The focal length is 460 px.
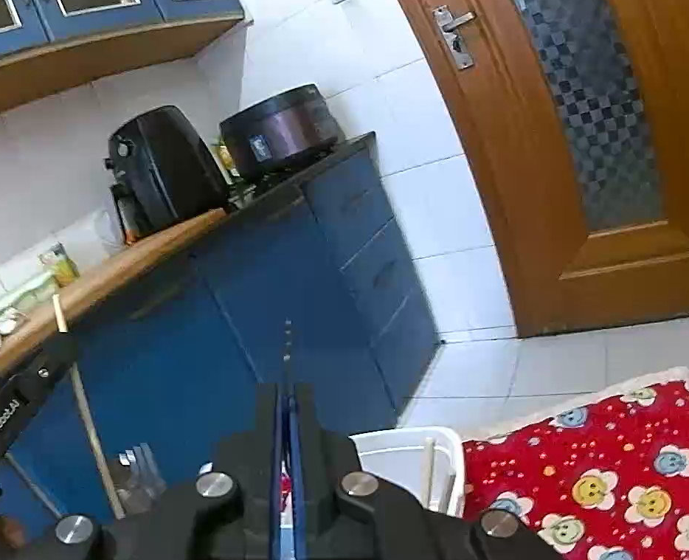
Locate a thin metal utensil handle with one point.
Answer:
(286, 341)

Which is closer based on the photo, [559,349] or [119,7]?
[119,7]

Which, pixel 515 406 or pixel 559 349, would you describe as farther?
pixel 559 349

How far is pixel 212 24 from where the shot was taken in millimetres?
1225

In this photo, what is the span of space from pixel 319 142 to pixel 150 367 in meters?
0.774

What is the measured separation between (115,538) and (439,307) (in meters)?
1.562

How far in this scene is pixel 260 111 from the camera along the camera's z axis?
1.141m

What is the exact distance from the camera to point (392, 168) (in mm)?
1397

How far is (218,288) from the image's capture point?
0.836 metres

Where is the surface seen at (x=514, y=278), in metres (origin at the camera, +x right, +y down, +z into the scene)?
(0.538, -0.005, 1.358)

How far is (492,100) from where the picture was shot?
3.690 feet

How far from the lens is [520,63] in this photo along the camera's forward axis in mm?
1038

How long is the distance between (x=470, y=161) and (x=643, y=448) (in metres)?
1.057

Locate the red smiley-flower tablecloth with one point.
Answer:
(640,515)

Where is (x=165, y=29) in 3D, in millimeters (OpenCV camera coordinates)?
(-477, -709, 1054)

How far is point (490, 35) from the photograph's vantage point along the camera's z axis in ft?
3.385

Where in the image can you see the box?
(396,469)

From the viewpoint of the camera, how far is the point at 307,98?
1.166 metres

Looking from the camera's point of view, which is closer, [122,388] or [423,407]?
[122,388]

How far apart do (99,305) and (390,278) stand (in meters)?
0.922
